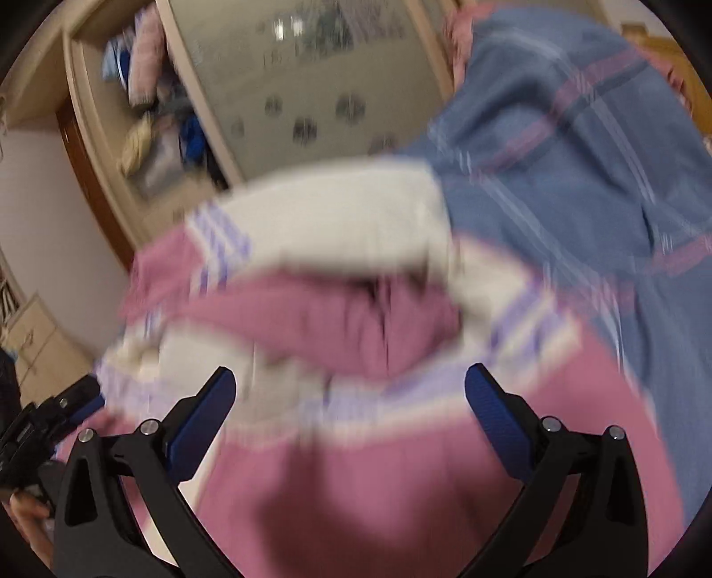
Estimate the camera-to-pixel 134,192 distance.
89.2 cm.
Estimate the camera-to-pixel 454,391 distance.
13.7 cm.
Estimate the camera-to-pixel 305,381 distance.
15.3 cm.
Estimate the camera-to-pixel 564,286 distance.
18.1 cm.
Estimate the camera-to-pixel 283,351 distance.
15.3 cm.
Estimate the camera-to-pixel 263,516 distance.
10.8 cm.
